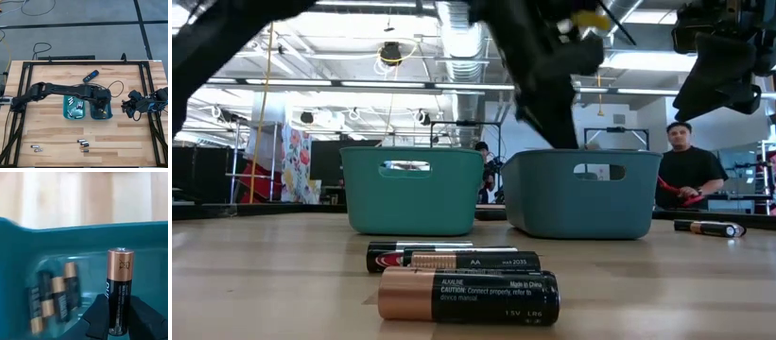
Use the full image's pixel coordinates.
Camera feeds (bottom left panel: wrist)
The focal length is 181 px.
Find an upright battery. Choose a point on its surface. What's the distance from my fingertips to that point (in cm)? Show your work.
Where the fingertips would meet: at (119, 305), depth ≈ 11.0 cm
Upright battery: at (120, 291), depth ≈ 9.4 cm
Ahead = object depth - fingertip depth = 9.4 - 11.0 = -1.6 cm
Right of the fingertips ≈ -0.1 cm
Down from the fingertips ≈ -1.0 cm
Total distance = √(ahead² + right² + down²) = √((-1.6)² + (-0.1)² + (-1.0)²) = 1.9 cm
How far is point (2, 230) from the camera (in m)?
0.141
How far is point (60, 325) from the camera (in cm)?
19.1
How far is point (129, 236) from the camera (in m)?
0.177
